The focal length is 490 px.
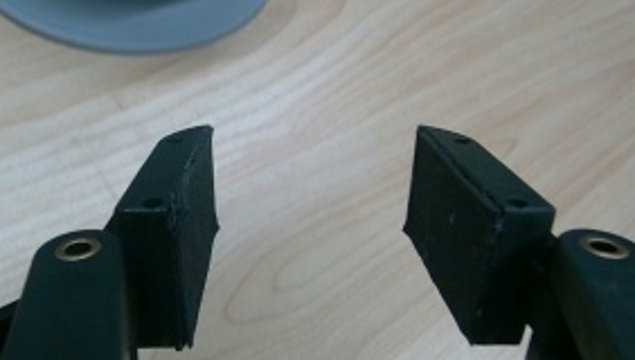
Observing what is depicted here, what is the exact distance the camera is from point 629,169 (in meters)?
0.273

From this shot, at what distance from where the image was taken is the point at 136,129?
7.94 inches

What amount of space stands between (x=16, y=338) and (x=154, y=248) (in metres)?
0.026

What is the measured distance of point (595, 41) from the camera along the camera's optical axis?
12.92 inches

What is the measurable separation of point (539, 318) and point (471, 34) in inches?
9.73

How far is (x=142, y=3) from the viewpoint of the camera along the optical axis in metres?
0.235

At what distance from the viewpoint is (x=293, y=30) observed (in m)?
0.258

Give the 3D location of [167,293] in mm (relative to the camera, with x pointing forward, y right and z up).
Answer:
(81, -26, -19)

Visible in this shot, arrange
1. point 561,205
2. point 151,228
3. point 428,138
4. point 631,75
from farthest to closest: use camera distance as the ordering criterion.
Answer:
1. point 631,75
2. point 561,205
3. point 428,138
4. point 151,228

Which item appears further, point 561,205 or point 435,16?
point 435,16

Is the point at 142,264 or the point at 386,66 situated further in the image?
the point at 386,66

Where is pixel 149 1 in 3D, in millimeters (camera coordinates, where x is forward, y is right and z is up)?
(237, -84, 89)

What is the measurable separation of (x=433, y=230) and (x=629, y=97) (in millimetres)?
268

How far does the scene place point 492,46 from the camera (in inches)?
11.66

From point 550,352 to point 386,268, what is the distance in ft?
0.410

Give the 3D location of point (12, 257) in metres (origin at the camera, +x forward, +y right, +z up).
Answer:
(0.162, -0.107, -0.027)

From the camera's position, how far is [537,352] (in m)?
0.079

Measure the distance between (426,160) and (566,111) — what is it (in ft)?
0.706

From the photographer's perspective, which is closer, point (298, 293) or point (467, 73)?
point (298, 293)

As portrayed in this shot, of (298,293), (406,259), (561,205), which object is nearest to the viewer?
(298,293)

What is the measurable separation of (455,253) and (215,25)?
0.189m

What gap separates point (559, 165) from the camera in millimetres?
259

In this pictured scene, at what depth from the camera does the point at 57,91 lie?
201 millimetres
